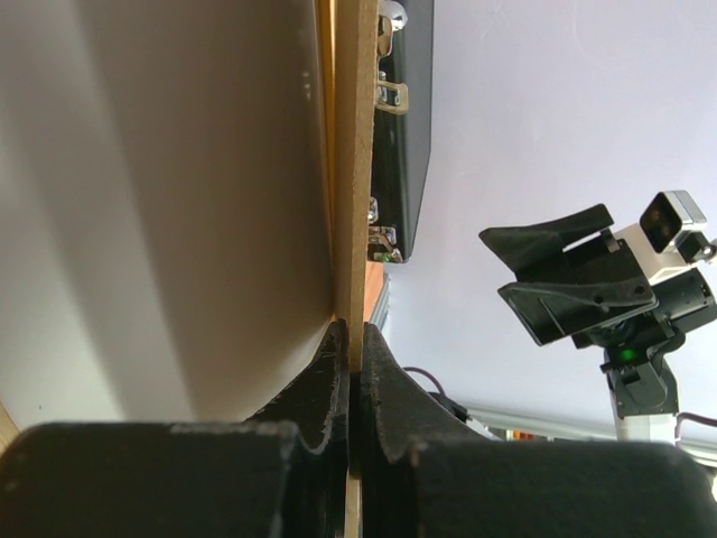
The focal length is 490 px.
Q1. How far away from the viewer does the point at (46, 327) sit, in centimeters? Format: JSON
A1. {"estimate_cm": 14.5}

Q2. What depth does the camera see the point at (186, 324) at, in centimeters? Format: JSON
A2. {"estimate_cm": 21.0}

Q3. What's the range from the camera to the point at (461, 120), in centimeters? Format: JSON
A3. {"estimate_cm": 71.5}

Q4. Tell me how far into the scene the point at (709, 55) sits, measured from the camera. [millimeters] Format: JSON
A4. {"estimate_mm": 602}

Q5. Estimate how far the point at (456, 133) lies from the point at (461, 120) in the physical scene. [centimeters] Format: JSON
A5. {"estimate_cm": 2.1}

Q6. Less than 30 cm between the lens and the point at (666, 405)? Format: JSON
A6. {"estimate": false}

